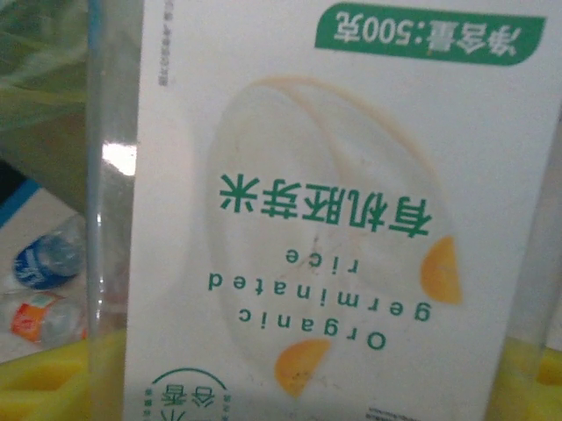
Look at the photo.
Say which is nearer to the lens: the orange-labelled bottle near (39, 318) or point (229, 218). Answer: Point (229, 218).
Identify whichever of point (78, 189) and the white label near (351, 220) lies farther from the camera. Answer: Point (78, 189).
Is the blue-labelled bottle near (44, 256) at a shallower depth than point (67, 176)? Reply YES or NO. Answer: NO.
How far back from the lens is point (396, 210)? Answer: Approx. 51 mm.
Along the viewing direction, how far away is point (184, 331)? Answer: Approx. 56 mm.
